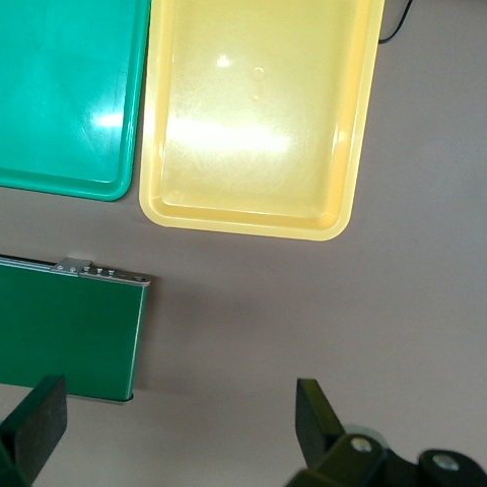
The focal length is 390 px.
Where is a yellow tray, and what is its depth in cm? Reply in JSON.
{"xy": [259, 88], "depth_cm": 48.6}
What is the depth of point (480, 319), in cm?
54.7
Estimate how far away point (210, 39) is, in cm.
47.4
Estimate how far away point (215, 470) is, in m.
0.581
